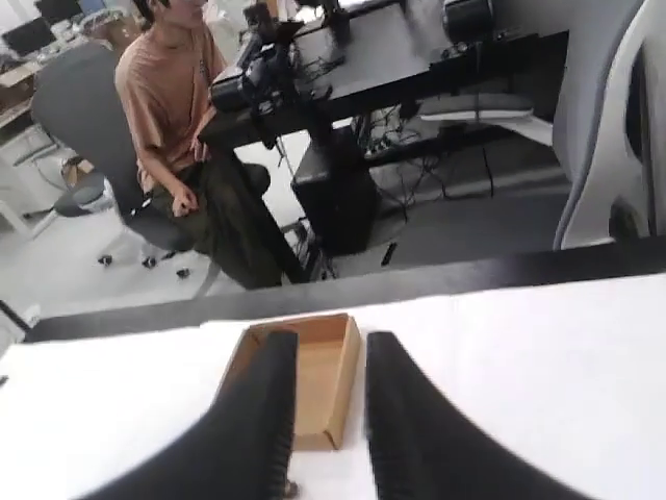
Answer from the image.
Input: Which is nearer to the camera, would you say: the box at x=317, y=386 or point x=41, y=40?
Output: the box at x=317, y=386
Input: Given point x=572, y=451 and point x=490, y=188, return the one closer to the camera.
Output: point x=572, y=451
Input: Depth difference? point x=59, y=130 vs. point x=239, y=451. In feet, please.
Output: 5.6 feet
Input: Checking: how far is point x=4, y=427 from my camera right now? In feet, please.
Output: 2.4 feet
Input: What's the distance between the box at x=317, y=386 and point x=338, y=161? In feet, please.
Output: 4.5 feet
